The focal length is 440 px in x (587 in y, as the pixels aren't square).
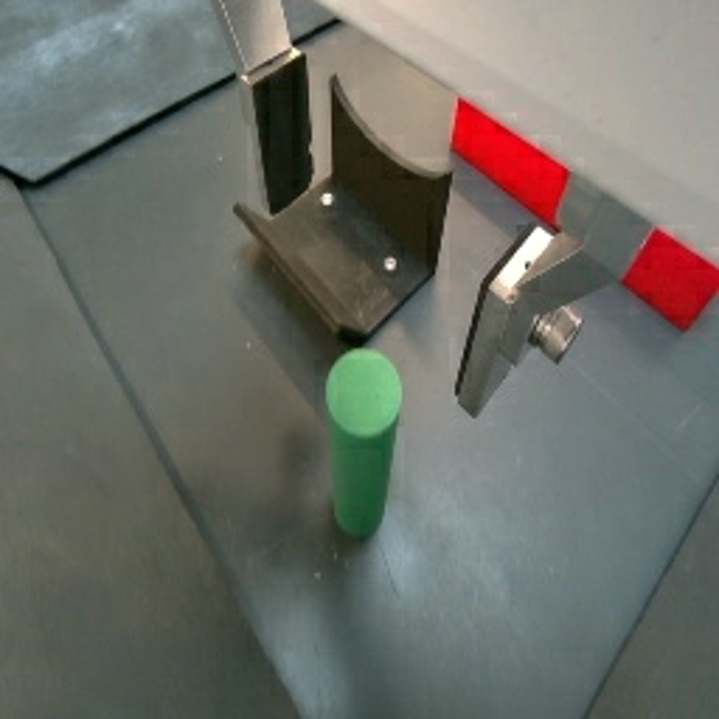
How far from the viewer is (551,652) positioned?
23.3cm

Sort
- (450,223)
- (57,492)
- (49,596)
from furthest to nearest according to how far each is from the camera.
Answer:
(450,223), (57,492), (49,596)

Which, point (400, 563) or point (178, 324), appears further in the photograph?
point (178, 324)

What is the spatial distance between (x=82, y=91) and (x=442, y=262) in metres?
0.352

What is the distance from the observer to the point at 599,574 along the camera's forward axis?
0.250m

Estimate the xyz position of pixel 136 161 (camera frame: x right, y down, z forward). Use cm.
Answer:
(-20.3, -14.0, 40.9)

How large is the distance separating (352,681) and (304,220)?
25.6cm

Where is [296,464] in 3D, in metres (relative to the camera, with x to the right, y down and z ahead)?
(-0.035, 0.050, 0.279)

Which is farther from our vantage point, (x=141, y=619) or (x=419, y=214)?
(x=419, y=214)

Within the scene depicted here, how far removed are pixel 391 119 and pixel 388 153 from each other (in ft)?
0.427

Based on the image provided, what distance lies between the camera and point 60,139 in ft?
1.304

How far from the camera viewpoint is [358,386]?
0.615ft

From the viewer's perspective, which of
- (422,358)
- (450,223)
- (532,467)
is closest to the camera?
(532,467)

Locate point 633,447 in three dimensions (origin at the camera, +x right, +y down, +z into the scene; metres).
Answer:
(0.185, 0.044, 0.284)

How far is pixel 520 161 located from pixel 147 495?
337 millimetres

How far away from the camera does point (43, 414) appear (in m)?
0.240

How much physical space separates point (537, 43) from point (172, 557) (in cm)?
23.2

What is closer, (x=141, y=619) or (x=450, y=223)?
(x=141, y=619)

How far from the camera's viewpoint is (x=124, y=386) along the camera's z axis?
303 mm

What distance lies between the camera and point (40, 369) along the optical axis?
0.260 meters

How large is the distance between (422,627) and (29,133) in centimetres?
44.4

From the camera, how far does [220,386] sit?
0.304m

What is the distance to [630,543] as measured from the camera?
0.258 metres
